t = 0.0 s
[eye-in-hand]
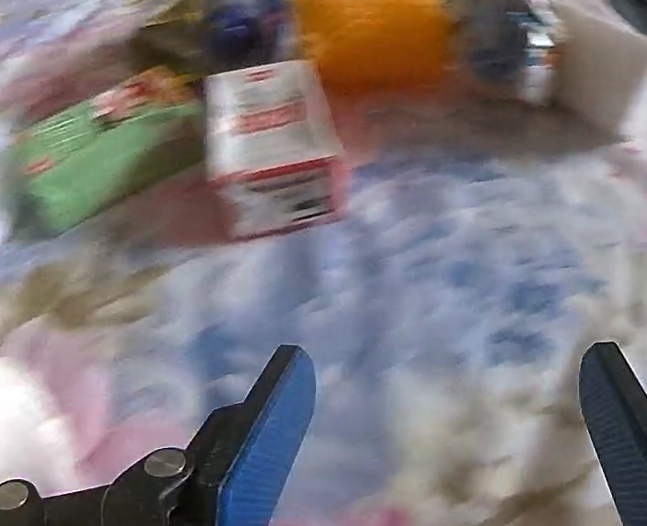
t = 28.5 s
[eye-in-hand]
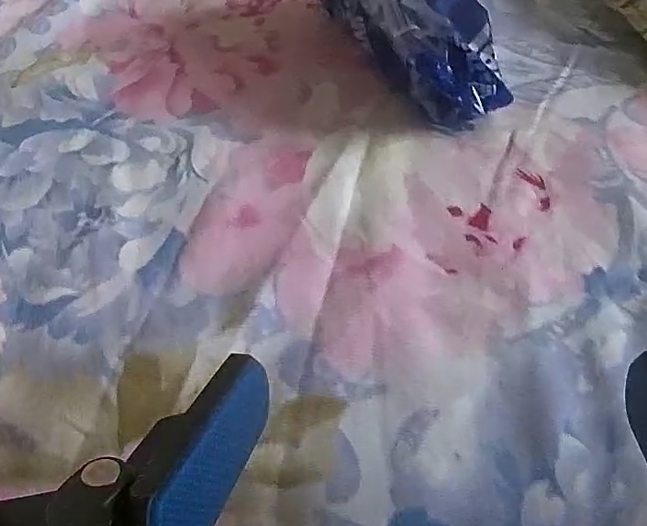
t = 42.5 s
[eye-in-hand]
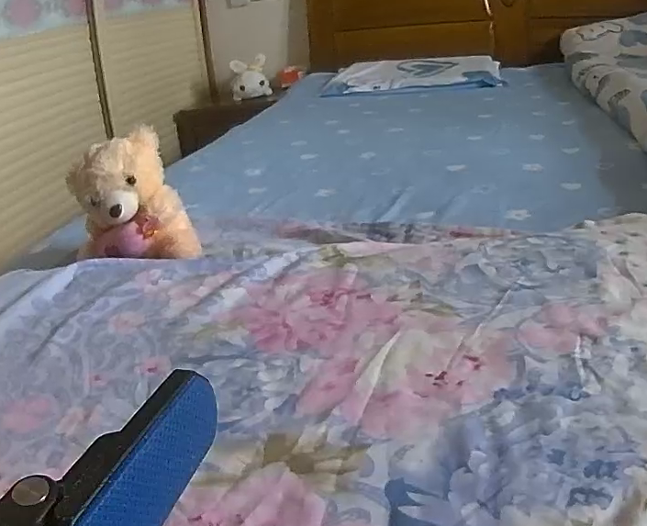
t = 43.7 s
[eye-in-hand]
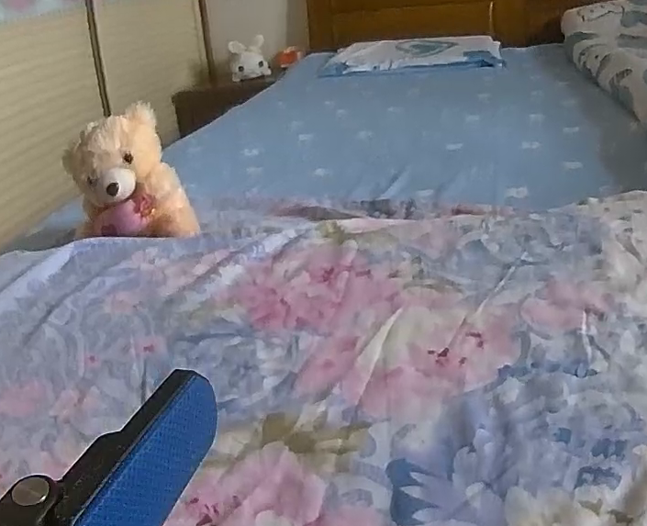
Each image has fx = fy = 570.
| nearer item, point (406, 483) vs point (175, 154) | point (406, 483) |
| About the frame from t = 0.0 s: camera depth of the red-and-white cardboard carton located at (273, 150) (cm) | 21.8 |
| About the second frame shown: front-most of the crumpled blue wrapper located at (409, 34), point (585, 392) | point (585, 392) |
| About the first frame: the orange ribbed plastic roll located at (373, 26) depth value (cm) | 25.9 |
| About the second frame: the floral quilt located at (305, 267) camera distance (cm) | 18.5 |
